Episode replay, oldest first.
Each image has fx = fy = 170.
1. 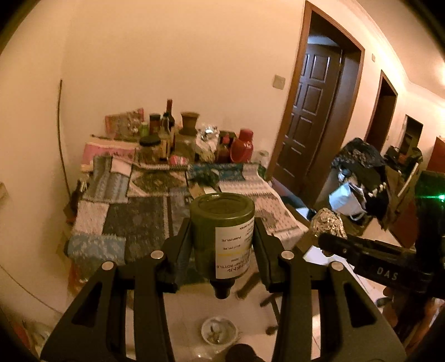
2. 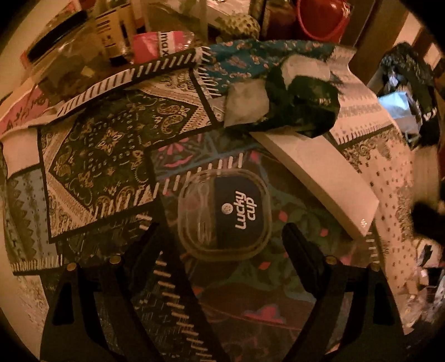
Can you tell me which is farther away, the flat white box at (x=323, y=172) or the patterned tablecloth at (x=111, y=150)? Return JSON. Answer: {"estimate": "patterned tablecloth"}
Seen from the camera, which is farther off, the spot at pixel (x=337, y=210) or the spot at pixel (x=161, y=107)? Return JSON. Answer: {"estimate": "spot at pixel (x=161, y=107)"}
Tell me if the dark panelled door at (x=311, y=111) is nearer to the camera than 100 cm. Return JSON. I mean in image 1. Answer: {"estimate": false}
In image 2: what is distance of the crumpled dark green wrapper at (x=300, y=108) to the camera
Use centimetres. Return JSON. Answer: {"estimate_cm": 11.6}
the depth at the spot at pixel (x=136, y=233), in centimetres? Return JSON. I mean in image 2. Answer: {"estimate_cm": 12.9}
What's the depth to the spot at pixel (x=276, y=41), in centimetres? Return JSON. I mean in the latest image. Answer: {"estimate_cm": 19.7}
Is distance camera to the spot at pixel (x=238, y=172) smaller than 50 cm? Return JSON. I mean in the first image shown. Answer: {"estimate": false}
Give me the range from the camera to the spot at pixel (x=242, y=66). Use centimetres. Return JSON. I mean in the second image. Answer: {"estimate_cm": 21.3}
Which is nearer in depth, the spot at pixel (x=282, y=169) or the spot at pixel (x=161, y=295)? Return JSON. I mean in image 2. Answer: {"estimate": "spot at pixel (x=161, y=295)"}
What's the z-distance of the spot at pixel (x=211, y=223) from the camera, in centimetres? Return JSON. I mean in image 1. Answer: {"estimate_cm": 8.9}
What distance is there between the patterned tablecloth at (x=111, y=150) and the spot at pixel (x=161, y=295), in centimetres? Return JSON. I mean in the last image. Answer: {"estimate_cm": 15.2}
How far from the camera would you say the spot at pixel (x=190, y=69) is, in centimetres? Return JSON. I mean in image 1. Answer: {"estimate_cm": 81.1}
